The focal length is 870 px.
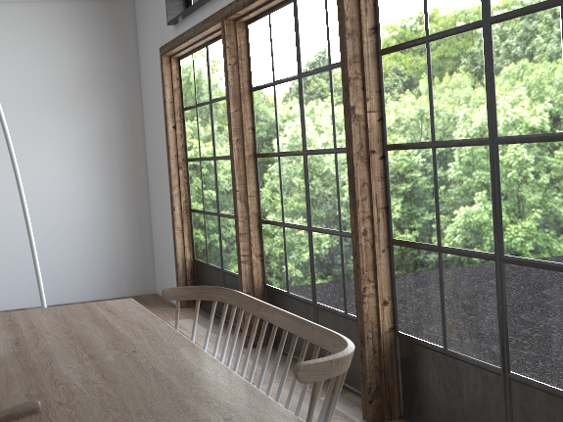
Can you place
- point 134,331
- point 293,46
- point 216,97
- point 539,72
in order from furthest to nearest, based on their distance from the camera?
point 216,97 → point 293,46 → point 539,72 → point 134,331

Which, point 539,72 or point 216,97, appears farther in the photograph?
point 216,97

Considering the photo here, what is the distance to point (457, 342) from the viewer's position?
144 inches

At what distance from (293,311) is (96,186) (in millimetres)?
3377

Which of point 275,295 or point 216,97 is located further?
point 216,97

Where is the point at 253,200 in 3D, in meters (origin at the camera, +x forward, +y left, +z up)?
(5.74, 0.19, 0.07)

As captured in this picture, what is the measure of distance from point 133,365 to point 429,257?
182 centimetres

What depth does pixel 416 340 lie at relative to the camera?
396 centimetres

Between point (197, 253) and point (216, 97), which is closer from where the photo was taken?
point (216, 97)

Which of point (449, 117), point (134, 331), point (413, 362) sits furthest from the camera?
point (413, 362)

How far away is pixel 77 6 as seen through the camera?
26.0 feet

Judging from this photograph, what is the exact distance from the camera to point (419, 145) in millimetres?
3782

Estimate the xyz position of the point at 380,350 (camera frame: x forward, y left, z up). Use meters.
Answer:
(4.14, -0.45, -0.65)

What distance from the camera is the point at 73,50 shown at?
7938 mm

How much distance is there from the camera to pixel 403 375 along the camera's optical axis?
4.11m

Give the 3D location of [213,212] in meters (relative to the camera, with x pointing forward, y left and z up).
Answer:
(6.75, 0.53, -0.02)

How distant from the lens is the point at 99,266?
26.6 ft

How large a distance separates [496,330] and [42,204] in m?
5.44

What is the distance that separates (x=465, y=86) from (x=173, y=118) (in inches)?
167

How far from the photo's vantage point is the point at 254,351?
5701 millimetres

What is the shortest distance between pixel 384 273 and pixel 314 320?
3.35ft

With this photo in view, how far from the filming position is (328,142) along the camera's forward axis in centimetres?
465

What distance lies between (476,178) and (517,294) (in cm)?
47
